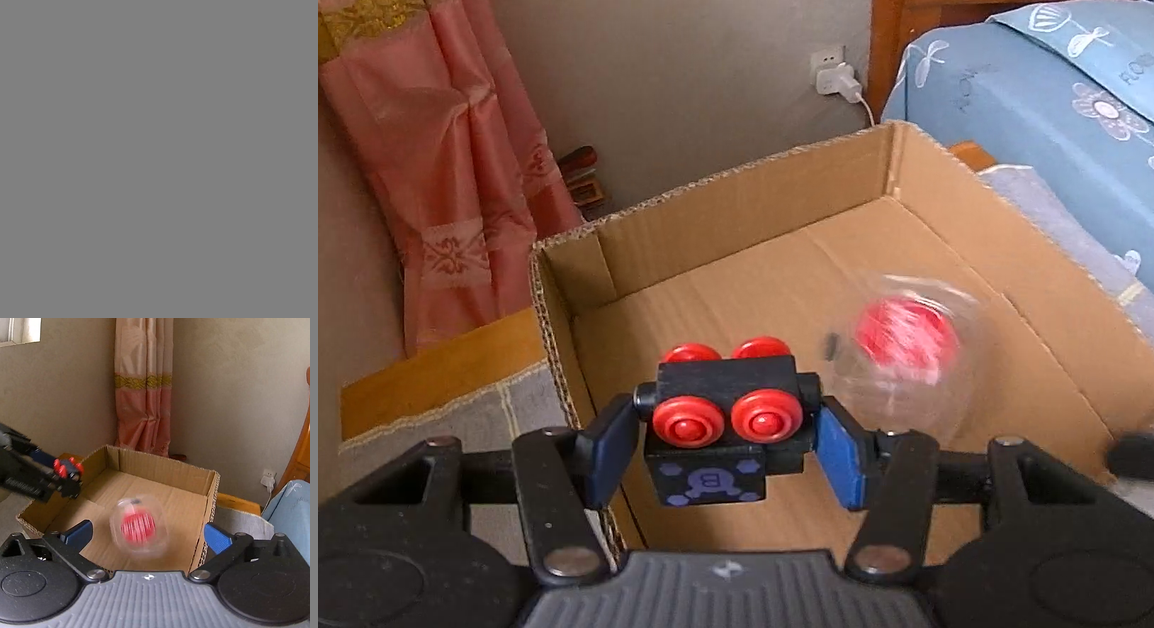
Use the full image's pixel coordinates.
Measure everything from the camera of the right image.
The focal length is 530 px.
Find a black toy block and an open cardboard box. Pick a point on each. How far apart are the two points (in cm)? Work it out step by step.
Black toy block: pixel (723, 429), depth: about 13.3 cm
Open cardboard box: pixel (904, 173), depth: about 35.1 cm
Offset across the image: about 16.8 cm
Depth offset = 35.1 - 13.3 = 21.8 cm
Total distance = sqrt(offset across the image^2 + depth offset^2) = sqrt(16.8^2 + 21.8^2) = 27.5 cm
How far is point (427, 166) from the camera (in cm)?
56.1
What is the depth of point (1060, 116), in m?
0.663
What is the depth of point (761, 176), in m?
0.311
